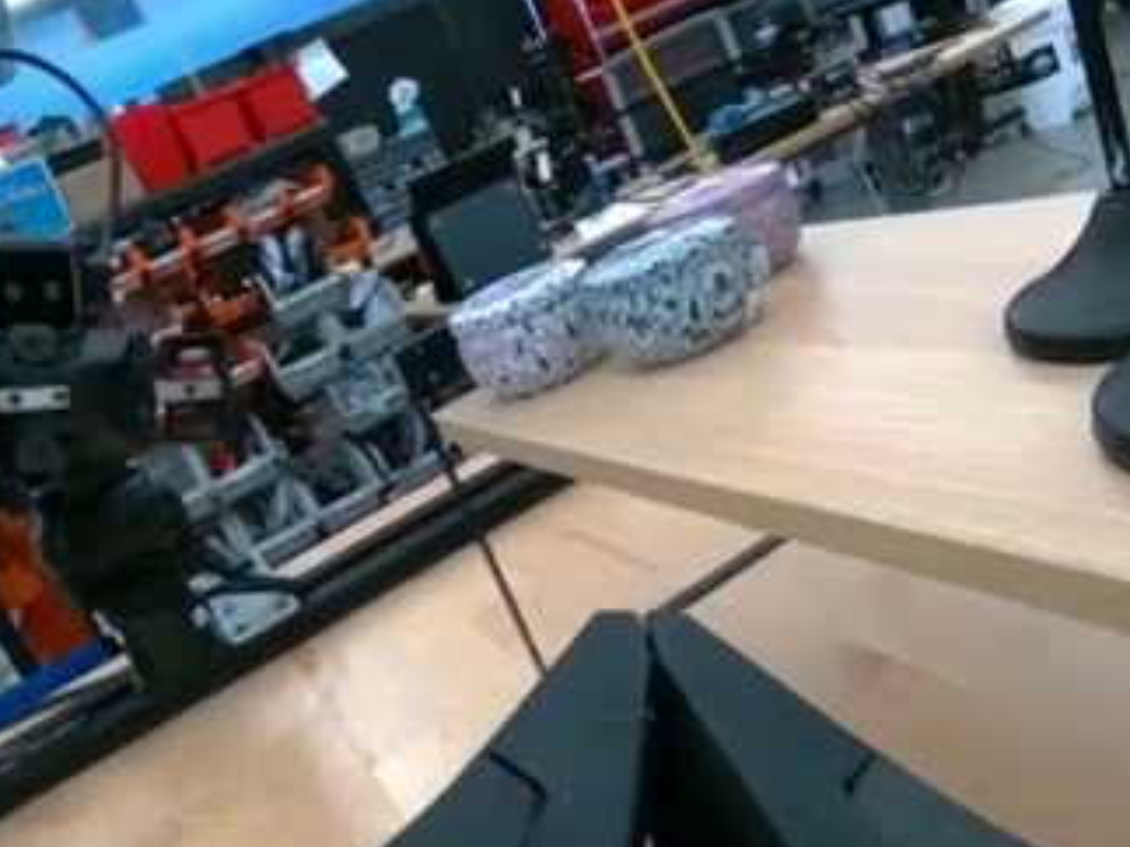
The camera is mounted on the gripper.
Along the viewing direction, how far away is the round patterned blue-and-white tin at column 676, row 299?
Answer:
0.396 m
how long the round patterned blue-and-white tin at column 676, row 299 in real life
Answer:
0.064 m
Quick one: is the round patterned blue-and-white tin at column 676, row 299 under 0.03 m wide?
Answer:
No
